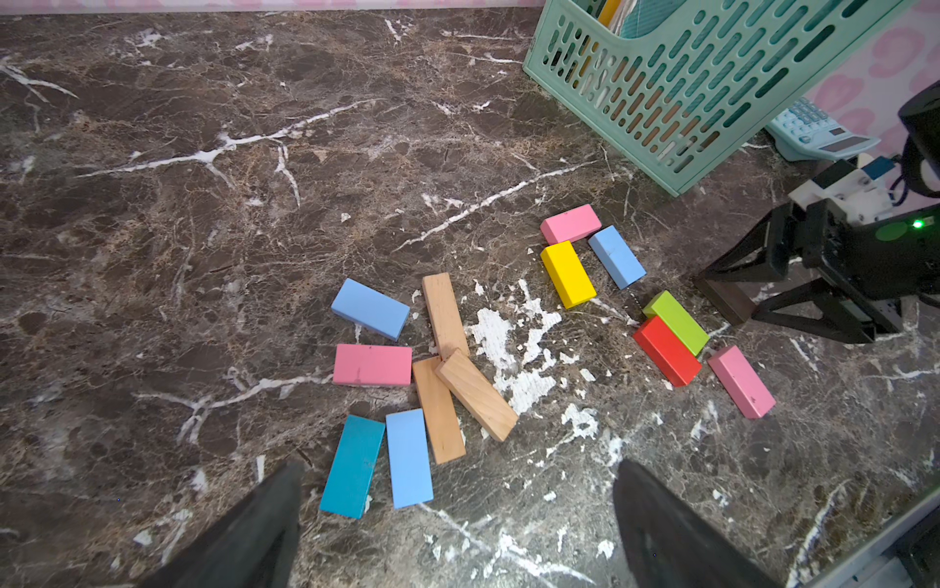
Lining my fingers up with the yellow brick at (559, 258) takes a sideways move of 4.0 inches to the right.
In this image, the light blue brick at (360, 305) sits on the gripper's left.
To grasp the green brick at (664, 307), the jaws have to slide right.
Lining my fingers up with the pink brick at (742, 382) takes a sideways move of 10.9 inches to the right.
